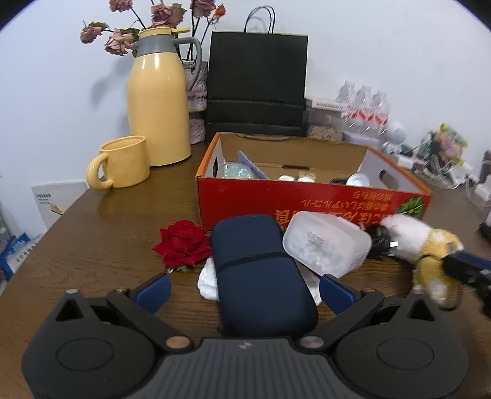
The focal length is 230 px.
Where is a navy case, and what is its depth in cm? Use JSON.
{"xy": [264, 297], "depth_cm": 16.3}
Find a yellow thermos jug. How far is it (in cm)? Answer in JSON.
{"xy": [157, 86], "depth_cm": 36.9}
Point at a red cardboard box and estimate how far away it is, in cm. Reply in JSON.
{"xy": [222, 198], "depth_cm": 25.0}
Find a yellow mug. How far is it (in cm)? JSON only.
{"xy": [123, 158], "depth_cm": 34.9}
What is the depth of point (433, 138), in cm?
61.8
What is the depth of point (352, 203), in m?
0.255
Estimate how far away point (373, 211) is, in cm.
26.3
